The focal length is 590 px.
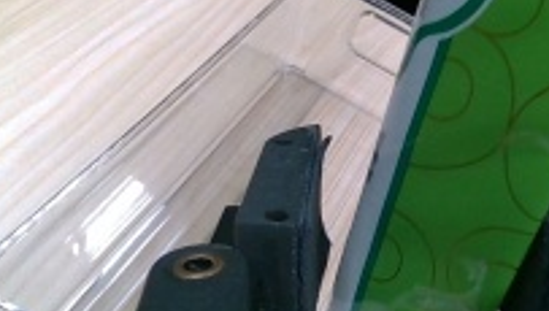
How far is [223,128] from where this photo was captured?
36.0 centimetres

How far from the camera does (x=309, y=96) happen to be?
395 millimetres

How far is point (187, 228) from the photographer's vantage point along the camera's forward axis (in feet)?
1.014

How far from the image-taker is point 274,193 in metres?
0.088

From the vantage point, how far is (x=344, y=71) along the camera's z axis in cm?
41.9

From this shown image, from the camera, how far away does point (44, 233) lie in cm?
29.2

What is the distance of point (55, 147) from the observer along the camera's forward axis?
0.325 m

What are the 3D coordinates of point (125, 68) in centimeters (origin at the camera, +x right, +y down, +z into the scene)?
(-8.8, -5.2, 37.4)

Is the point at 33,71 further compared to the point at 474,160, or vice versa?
the point at 33,71

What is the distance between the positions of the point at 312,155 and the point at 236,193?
0.231 meters

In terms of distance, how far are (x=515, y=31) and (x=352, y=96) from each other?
1.136 feet

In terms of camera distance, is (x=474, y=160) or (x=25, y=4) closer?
(x=474, y=160)

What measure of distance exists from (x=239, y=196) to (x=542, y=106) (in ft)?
0.890

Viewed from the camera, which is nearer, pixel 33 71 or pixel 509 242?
pixel 509 242

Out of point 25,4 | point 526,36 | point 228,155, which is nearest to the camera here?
point 526,36

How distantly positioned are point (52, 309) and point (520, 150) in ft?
0.806

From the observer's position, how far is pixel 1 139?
32.1 cm

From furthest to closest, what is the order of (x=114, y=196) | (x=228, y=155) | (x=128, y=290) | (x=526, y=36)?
(x=228, y=155) > (x=114, y=196) > (x=128, y=290) > (x=526, y=36)

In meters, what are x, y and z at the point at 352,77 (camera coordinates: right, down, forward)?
(0.057, -0.056, 0.418)

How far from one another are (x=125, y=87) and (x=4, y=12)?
0.290 ft

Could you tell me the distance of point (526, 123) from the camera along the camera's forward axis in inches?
2.55

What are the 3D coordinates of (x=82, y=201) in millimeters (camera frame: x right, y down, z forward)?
(-93, 23, 307)

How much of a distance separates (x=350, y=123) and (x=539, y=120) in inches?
12.72
